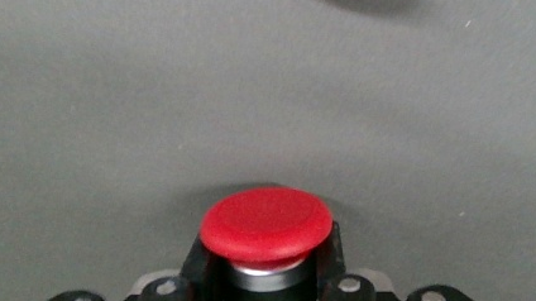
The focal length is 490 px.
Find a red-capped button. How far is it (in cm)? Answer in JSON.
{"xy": [261, 227], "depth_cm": 14.2}
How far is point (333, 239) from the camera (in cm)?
14.7
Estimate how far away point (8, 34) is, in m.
0.165
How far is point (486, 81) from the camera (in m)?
0.163
